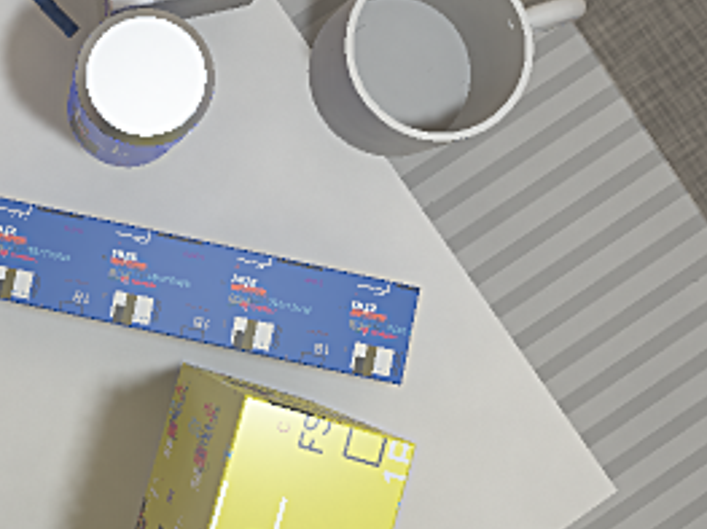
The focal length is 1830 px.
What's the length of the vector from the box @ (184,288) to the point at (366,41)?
14.5 cm
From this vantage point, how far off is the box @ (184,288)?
78.0 cm
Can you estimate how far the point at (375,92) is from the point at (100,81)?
18.4 cm
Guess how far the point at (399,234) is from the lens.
83.7 cm
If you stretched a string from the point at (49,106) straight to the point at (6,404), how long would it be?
13.4 cm
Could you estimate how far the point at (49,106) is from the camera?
80.9 cm
